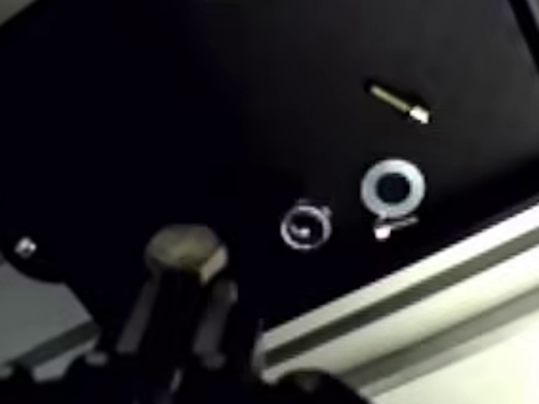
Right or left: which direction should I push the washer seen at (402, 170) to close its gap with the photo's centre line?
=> left
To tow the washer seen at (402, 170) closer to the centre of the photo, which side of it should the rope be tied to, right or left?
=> left
